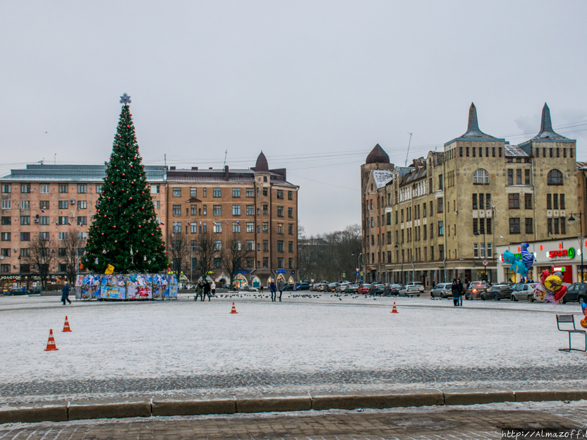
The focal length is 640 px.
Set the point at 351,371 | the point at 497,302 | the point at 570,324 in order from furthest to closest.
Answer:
1. the point at 497,302
2. the point at 570,324
3. the point at 351,371

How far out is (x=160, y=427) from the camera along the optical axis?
24.5ft

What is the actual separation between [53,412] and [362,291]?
2601 inches

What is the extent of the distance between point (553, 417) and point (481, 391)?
4.00 feet

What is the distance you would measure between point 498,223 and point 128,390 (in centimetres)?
7549

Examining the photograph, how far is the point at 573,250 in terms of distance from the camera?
199ft

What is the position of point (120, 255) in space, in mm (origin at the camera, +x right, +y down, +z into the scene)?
(-12949, 2663, 47689)

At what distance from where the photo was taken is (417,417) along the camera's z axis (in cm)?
800

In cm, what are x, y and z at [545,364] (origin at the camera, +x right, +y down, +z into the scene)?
(456, 261, 1164)

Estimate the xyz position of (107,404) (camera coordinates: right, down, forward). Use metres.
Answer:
(-2.38, 2.36, 8.15)

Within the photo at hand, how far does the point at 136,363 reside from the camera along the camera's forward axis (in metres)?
12.0

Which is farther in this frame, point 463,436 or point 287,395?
point 287,395

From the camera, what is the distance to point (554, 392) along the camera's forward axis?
891cm

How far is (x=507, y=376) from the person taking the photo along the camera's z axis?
10.3m

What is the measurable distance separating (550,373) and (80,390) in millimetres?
7466

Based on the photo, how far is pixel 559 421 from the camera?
7.60 m

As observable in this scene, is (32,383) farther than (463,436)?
Yes

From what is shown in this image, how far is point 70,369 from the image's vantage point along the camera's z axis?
11.2m

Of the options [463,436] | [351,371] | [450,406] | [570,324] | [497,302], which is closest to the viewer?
[463,436]

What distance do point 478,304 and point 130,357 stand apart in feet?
103

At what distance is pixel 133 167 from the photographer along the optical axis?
48355 mm

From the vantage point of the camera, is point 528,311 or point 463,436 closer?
point 463,436

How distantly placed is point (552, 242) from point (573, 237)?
394 cm
